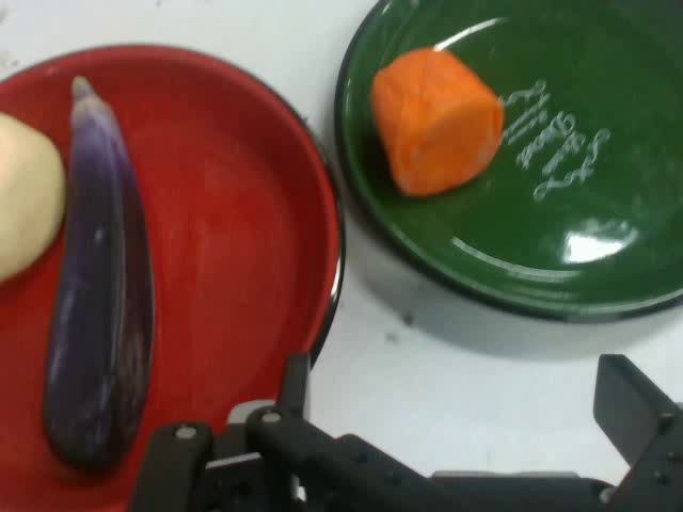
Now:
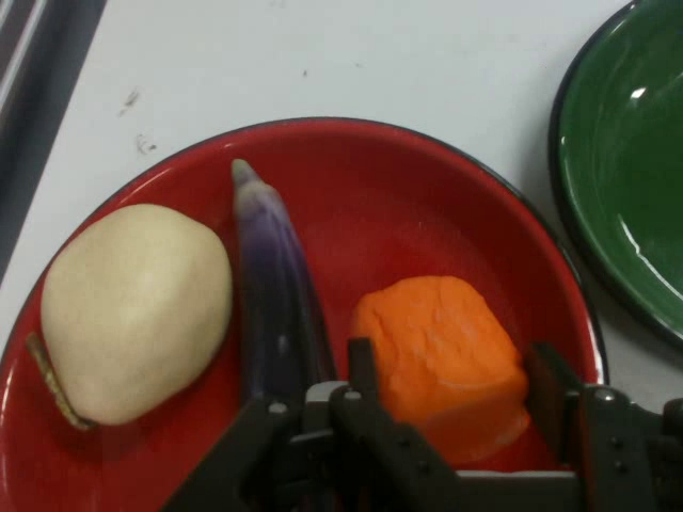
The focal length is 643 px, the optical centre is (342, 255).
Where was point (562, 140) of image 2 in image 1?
[349, 81]
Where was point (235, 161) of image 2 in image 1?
[76, 78]
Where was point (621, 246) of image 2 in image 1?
[389, 174]
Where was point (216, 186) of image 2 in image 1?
[59, 99]
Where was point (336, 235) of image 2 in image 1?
[167, 151]
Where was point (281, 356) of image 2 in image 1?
[94, 247]
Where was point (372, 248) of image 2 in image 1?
[197, 164]
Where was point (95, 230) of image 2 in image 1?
out of view
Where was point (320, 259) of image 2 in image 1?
[151, 171]
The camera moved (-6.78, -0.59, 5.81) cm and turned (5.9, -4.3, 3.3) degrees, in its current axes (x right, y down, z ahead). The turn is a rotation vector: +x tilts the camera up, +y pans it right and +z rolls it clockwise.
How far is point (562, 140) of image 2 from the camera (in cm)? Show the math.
Same point in image 1: (349, 81)
Lens distortion: small
Without the rotation = (349, 81) rotated by (-5.9, 4.3, -3.3) degrees = (389, 148)
Shift in x = 389 − 562 = -173 px
Pixels from centre = 389 − 342 = 47 px
Depth = (focal length × move right − pixels from centre × move ahead) ÷ shift = (643 × (-6.78) − 47 × 5.81) ÷ (-173) = (-4359.54 − 273.07) ÷ (-173) = -4632.61 ÷ (-173) = 26.8 cm
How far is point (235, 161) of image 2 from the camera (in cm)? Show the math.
Same point in image 1: (76, 78)
Lens distortion: small
Without the rotation = (76, 78) rotated by (-5.9, 4.3, -3.3) degrees = (128, 165)
Shift in x = 128 − 235 = -107 px
Pixels from centre = 128 − 342 = -214 px
Depth = (focal length × move right − pixels from centre × move ahead) ÷ shift = (643 × (-6.78) − (-214) × 5.81) ÷ (-107) = (-4359.54 − (-1243.34)) ÷ (-107) = -3116.2 ÷ (-107) = 29.1 cm
